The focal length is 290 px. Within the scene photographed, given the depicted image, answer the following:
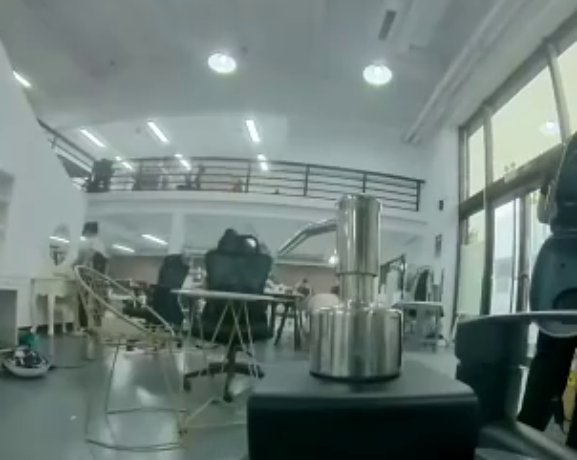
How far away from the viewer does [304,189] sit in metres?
6.344

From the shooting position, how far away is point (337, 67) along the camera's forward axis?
5566mm

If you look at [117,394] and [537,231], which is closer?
[117,394]

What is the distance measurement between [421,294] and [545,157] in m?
3.078

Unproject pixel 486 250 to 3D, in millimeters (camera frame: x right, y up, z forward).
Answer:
(3040, -173, 3884)

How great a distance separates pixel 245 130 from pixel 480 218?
17.778 ft

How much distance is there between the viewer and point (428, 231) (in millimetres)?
5581

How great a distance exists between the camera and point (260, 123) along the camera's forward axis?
694.4cm

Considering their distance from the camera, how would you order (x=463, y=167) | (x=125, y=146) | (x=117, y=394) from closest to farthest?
(x=117, y=394) < (x=463, y=167) < (x=125, y=146)

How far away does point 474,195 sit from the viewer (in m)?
4.480

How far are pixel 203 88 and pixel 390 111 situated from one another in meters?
3.993

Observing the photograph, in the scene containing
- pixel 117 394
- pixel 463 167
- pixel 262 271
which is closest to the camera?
pixel 117 394

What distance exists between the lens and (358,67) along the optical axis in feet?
17.829

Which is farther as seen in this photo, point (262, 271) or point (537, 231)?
point (537, 231)

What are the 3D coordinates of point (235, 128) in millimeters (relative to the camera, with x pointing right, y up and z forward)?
(-1248, 2387, 7099)

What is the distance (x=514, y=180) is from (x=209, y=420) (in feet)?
14.696

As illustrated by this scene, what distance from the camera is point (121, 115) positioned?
7046 millimetres

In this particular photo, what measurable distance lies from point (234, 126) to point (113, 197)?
3.048 m

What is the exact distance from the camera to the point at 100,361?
7.571 ft

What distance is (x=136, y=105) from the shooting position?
6835 millimetres

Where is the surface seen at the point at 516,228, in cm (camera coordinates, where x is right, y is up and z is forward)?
(309.3, 21.5, 330.8)

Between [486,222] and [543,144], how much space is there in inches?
59.21
